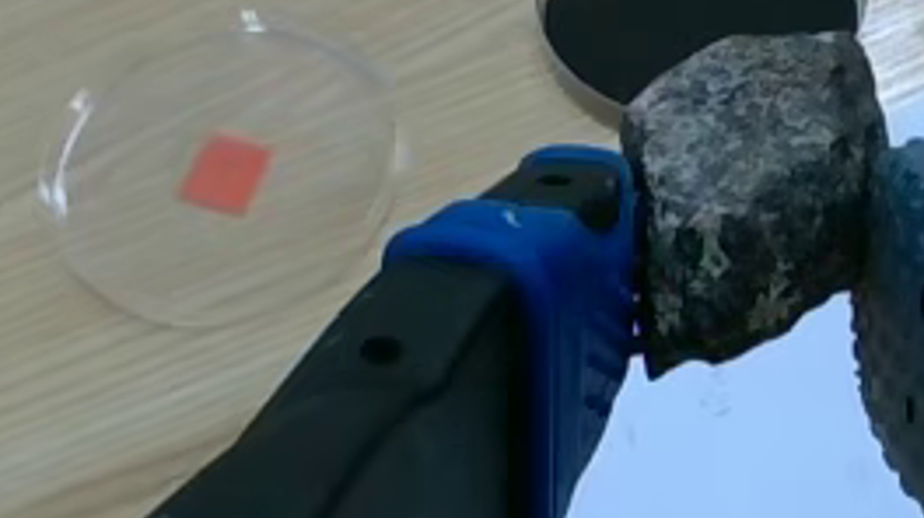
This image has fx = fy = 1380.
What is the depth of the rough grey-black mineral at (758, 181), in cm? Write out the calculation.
Actual size ≈ 3.3 cm
Opposite edges: (744, 36), (773, 335)
Apparent size = √((773 − 744)² + (335 − 36)²) = 300 px
Distance = focal length × actual size ÷ apparent size = 1380 × 3.3 ÷ 300 = 15.2 cm
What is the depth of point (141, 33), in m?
0.365
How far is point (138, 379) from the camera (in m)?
0.314
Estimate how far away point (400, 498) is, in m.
0.096
